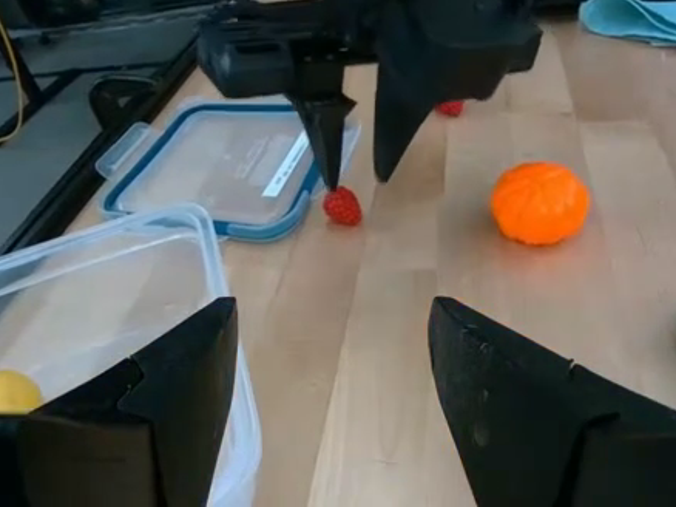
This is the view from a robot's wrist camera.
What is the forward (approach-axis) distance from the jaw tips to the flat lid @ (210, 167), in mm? 310mm
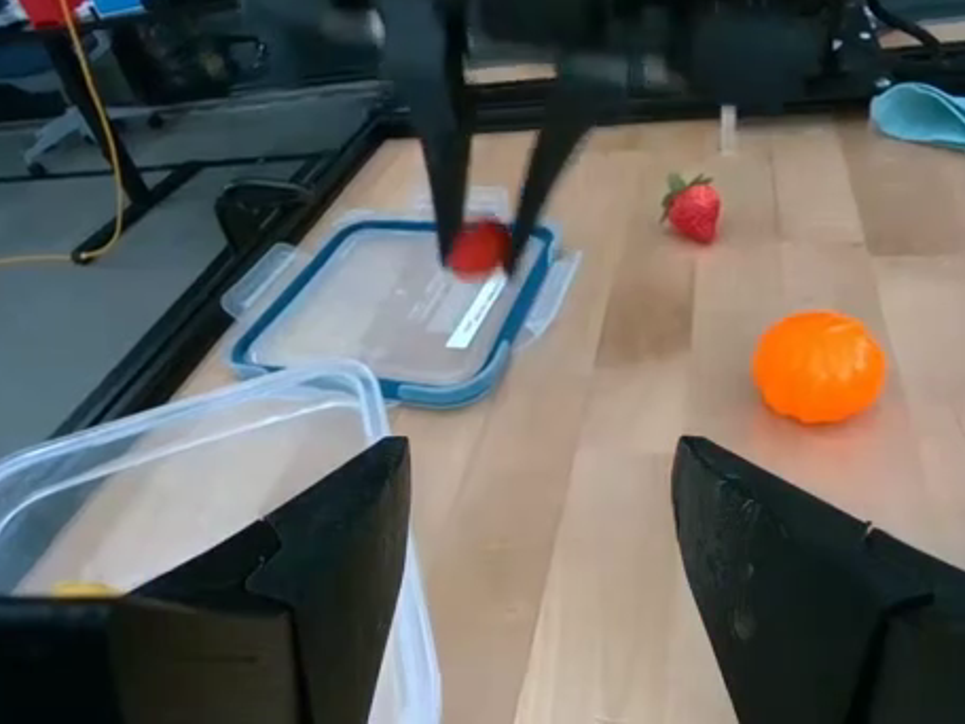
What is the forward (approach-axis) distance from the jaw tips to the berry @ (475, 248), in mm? 158mm
